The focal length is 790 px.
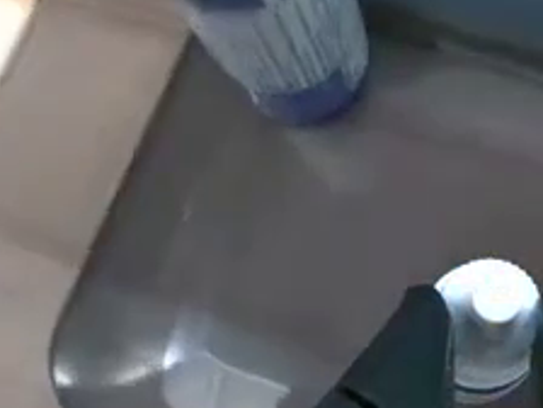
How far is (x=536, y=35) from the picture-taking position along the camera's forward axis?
0.613ft

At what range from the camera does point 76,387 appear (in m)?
0.203

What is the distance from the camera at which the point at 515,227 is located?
0.601ft

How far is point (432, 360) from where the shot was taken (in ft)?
0.261

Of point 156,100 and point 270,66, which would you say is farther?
point 156,100

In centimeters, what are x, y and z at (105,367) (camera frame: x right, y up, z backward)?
(-3.9, -4.0, -20.2)

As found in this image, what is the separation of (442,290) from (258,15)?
2.63 inches

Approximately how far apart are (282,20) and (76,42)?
0.094m

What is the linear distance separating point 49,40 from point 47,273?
0.210 ft

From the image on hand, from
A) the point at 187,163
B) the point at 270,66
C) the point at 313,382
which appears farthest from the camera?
the point at 187,163

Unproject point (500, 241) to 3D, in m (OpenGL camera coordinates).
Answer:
(0.056, -0.009, -0.183)

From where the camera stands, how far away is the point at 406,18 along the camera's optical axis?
202mm

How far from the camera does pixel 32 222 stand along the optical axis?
21.6 centimetres

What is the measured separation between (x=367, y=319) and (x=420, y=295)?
0.292 feet

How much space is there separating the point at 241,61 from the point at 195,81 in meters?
0.049

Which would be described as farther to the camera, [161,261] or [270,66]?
[161,261]

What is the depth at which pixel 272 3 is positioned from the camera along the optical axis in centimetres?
14.2

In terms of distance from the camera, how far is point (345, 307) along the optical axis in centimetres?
19.0

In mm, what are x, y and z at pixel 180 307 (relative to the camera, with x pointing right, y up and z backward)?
(-21, -25, -201)

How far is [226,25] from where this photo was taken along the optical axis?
15.0 centimetres

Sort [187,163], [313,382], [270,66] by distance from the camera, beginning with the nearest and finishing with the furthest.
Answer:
1. [270,66]
2. [313,382]
3. [187,163]

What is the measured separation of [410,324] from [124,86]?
14.6cm
